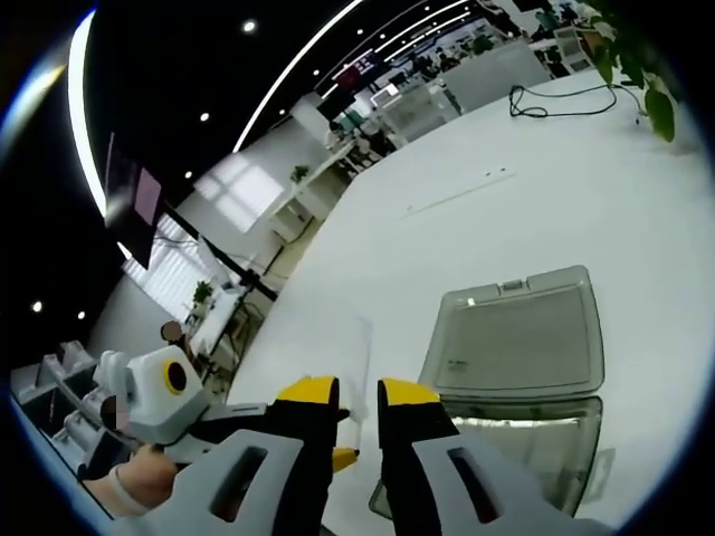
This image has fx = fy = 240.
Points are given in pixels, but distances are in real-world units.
Operator: How far is it from point (x=341, y=353) over to point (x=363, y=300)?
Robot: A string stretched from point (x=341, y=353) to point (x=363, y=300) would measure 0.10 metres.
Operator: Which is closer to the camera if you compare point (x=341, y=353) and point (x=272, y=262)?
Robot: Looking at point (x=341, y=353) and point (x=272, y=262), what sits nearer the lens is point (x=341, y=353).
Operator: how far away is point (x=351, y=476) from the camera in this shot
Robot: Looking through the camera, point (x=351, y=476) is about 0.20 metres away.
Operator: Distance between point (x=199, y=191) and point (x=215, y=376) please
Robot: Going straight from point (x=199, y=191) to point (x=215, y=376) covers 3.64 metres.
Operator: Find the depth of point (x=199, y=191).
Robot: The estimated depth of point (x=199, y=191) from the camera is 3.93 metres.
